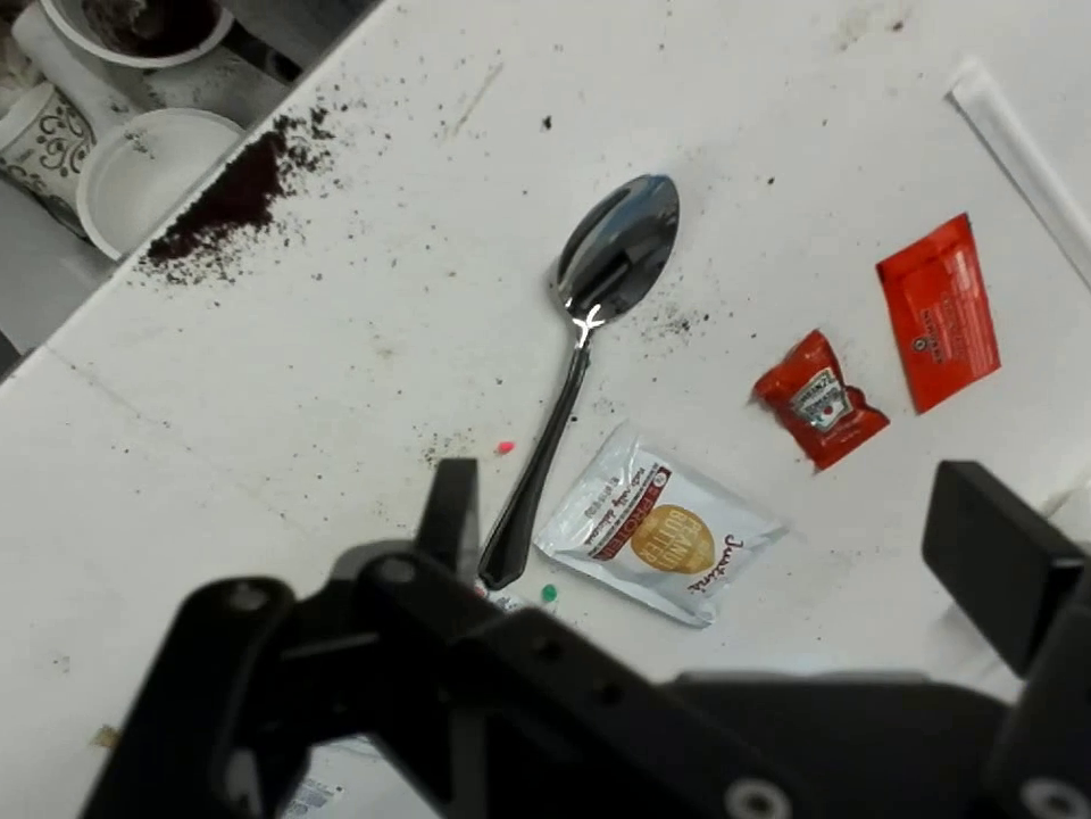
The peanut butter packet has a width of 67 mm.
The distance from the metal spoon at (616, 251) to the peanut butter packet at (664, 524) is 132 mm.
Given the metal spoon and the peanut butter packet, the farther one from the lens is the peanut butter packet.
